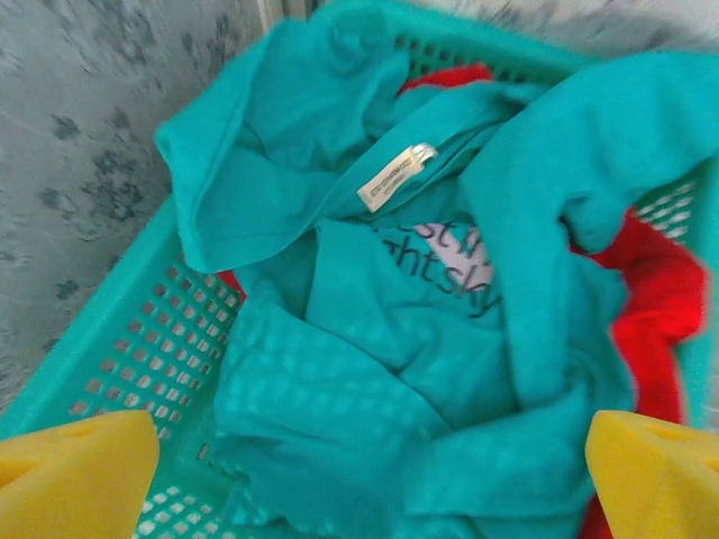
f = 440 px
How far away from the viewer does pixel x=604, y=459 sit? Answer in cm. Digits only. 8.7
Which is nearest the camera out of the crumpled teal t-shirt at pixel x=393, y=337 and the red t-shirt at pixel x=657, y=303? red t-shirt
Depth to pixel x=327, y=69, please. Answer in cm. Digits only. 27.3
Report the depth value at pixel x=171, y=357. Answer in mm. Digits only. 241
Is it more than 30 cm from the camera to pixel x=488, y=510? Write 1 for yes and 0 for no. 0
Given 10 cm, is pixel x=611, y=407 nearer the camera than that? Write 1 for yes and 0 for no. 0
